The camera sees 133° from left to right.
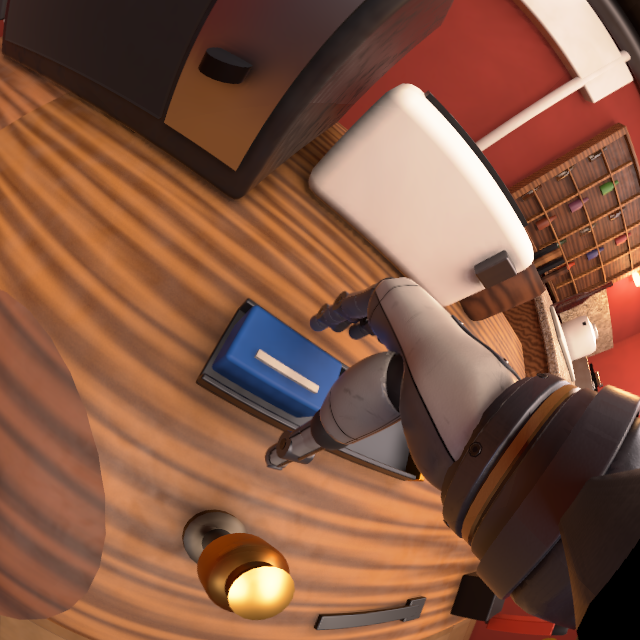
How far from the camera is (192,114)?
0.204 metres

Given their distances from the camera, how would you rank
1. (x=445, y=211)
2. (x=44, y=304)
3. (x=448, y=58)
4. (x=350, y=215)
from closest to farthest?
(x=44, y=304) → (x=445, y=211) → (x=350, y=215) → (x=448, y=58)

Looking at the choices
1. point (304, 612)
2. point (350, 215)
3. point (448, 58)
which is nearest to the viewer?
point (304, 612)

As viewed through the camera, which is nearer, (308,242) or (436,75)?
(308,242)

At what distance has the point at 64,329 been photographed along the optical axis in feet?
0.505

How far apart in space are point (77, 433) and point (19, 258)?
0.536 feet

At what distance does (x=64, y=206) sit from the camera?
172 mm

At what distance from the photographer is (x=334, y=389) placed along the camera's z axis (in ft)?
0.363

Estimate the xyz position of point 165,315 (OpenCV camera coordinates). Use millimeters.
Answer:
(-134, -4, 214)

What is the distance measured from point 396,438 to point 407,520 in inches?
4.84

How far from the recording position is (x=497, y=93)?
102.2 centimetres

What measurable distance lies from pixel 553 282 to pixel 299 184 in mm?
2472

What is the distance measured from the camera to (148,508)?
0.148 meters

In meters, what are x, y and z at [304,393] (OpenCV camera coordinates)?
(-0.012, 0.057, 0.210)

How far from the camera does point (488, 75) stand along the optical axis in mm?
956

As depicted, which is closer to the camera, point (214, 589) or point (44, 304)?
point (214, 589)

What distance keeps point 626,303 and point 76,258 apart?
362.1 cm

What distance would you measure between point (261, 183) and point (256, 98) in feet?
0.517

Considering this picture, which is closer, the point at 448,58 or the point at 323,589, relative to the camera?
the point at 323,589

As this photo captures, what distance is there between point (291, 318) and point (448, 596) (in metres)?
0.553

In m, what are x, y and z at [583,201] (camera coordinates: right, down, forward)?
(1.833, -0.824, 1.160)

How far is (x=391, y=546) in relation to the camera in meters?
0.256

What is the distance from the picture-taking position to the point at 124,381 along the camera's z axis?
17.5cm
